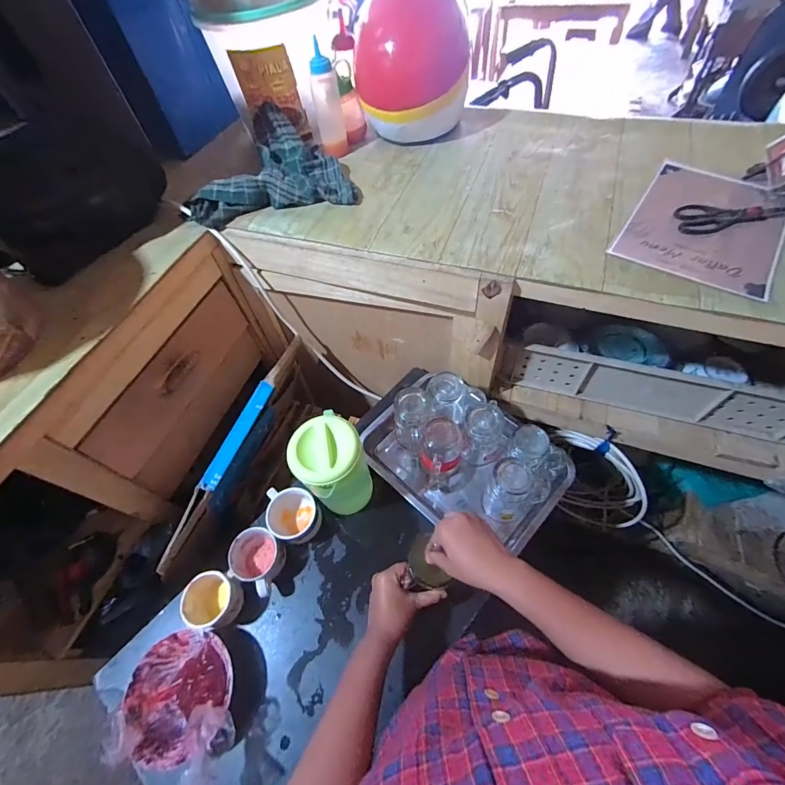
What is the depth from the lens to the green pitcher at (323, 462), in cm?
62.9
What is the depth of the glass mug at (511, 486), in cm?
64.2
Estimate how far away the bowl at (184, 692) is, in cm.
54.1
